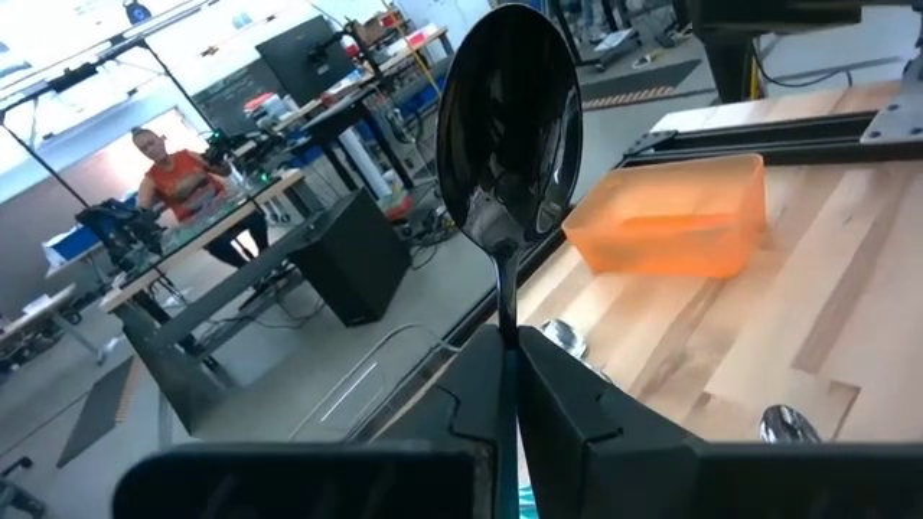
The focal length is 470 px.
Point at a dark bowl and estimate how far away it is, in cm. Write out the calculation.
Pixel: (508, 121)
Edges: (436, 129), (581, 129)
Span in the image = 581 − 436 = 145 px
True span ≈ 3.5 cm
Distance = focal length × true span / span in the image = 470 × 3.5 / 145 = 11.3 cm
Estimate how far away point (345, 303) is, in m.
2.588
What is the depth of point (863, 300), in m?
0.358
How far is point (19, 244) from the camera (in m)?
4.373
